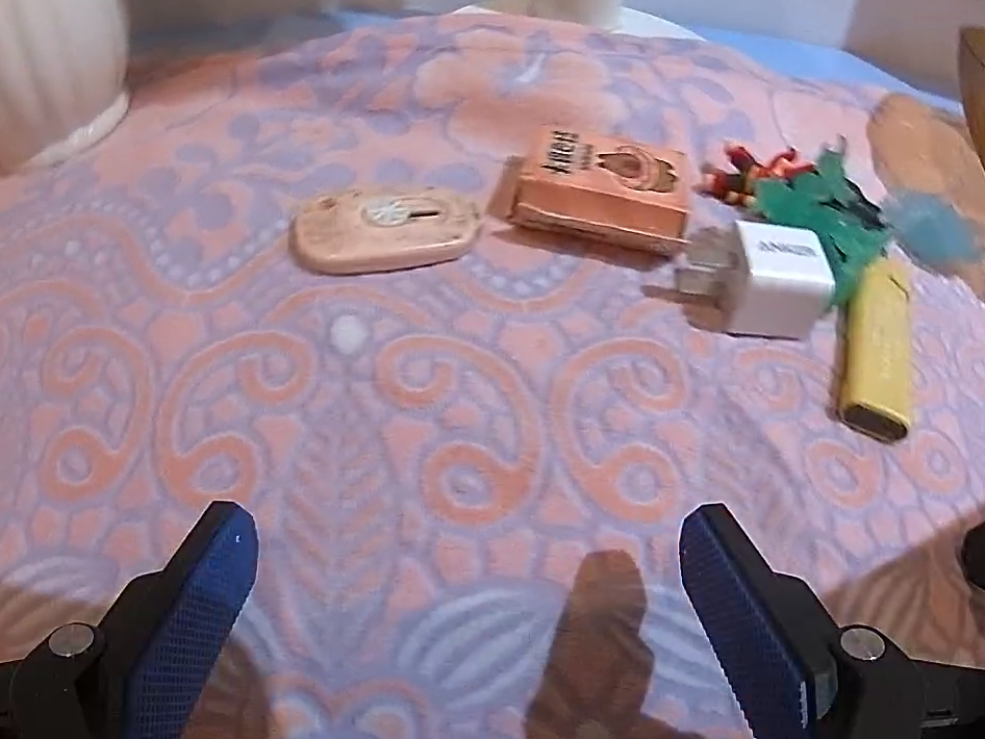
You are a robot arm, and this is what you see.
1. If this picture were projected onto a translucent screen, which side would the fluted white ceramic vase be on for someone watching from behind it: left or right?
right
2. Which side of centre would the fluted white ceramic vase appear on in a copy of this photo wrongly mirrored left-to-right twice, right or left?
left
